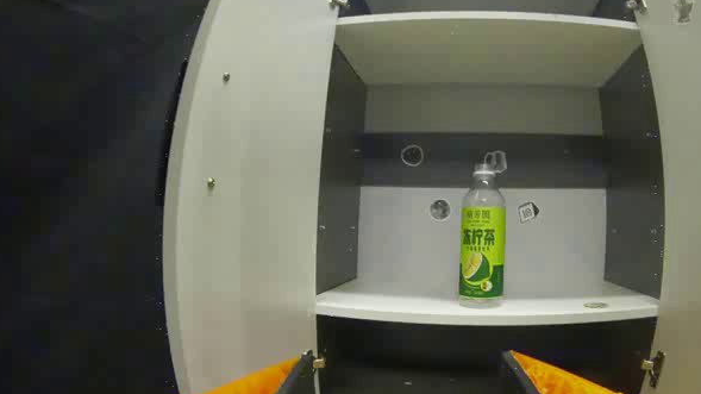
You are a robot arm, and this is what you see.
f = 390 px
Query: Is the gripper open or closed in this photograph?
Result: The gripper is open.
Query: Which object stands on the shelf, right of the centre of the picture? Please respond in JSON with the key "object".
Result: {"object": "bottle"}
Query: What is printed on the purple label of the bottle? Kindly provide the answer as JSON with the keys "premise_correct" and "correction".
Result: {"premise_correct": false, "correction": "The label is green and yellow-green, not purple; it bears Chinese characters and a picture of a fruit."}
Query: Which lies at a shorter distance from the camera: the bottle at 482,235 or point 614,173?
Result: Of point 614,173 and the bottle at 482,235, the one nearer the lens is the bottle at 482,235.
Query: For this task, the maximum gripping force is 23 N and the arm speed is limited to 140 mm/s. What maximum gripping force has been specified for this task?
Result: 23 N
